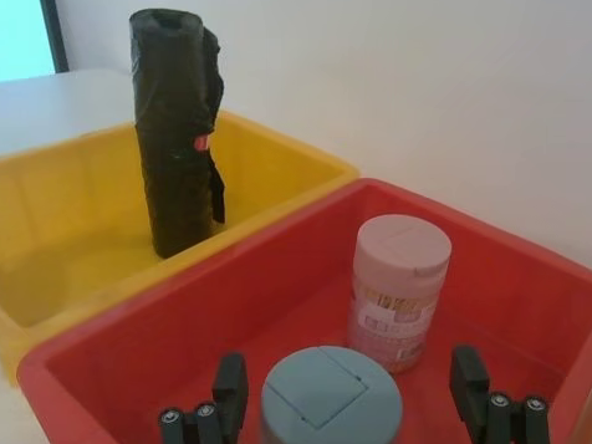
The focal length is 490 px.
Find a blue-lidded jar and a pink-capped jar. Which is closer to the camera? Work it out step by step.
Blue-lidded jar: at (330, 407), depth: about 16.5 cm
Pink-capped jar: at (397, 289), depth: about 24.6 cm
Compare the depths: 16.5 < 24.6
Closer: blue-lidded jar
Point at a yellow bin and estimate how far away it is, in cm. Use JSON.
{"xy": [41, 226], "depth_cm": 35.0}
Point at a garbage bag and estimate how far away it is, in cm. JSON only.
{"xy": [177, 127], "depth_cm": 29.8}
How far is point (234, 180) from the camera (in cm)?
42.0
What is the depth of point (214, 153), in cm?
41.6
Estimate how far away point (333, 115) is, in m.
0.46
